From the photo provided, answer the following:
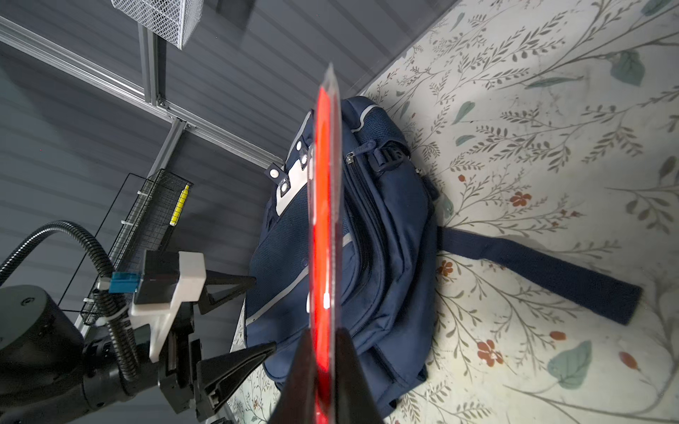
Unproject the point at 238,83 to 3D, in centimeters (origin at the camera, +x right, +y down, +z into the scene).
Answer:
(-25.2, -32.3, 67.2)

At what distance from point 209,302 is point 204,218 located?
57.8 cm

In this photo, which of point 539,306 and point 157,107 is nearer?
point 539,306

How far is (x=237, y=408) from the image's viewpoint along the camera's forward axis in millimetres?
556

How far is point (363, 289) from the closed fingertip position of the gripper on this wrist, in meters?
0.159

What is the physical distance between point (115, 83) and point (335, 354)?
1018mm

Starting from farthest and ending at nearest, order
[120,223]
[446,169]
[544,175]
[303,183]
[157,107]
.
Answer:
[157,107], [120,223], [303,183], [446,169], [544,175]

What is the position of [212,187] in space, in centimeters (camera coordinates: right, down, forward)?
(-41.0, -6.3, 84.9)

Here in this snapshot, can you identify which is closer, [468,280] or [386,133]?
[468,280]

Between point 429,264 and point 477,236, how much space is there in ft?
0.170

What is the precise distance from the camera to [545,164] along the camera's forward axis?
20.6 cm

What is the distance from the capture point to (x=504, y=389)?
0.180 m

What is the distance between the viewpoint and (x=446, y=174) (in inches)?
11.35

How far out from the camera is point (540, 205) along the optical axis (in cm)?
19.9

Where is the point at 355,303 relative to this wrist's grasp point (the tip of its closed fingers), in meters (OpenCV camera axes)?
(0.029, 0.044, 0.153)

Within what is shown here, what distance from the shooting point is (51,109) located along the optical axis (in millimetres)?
661

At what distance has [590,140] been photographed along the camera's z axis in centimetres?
18.5

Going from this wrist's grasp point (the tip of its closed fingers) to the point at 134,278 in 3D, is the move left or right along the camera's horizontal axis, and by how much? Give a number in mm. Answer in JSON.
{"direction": "left", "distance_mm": 151}

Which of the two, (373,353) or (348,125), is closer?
(373,353)

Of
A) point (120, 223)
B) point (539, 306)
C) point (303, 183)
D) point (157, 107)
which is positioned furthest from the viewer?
point (157, 107)

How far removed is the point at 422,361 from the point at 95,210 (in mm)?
870

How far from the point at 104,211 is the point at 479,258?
899 millimetres

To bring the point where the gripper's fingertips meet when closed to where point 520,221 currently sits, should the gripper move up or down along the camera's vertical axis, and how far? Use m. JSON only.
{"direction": "up", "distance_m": 0.038}

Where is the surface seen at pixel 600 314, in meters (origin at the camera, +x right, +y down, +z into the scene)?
(0.174, 0.065, 0.152)

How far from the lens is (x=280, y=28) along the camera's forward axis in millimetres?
512

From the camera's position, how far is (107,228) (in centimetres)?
67.0

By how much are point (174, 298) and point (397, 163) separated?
0.836 feet
